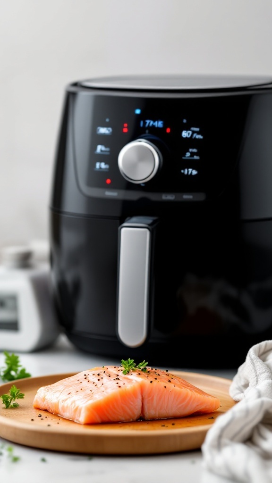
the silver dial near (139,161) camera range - 1147 mm
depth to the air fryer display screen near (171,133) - 1147 mm
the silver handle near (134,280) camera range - 1149 mm
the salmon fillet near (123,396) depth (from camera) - 968 mm
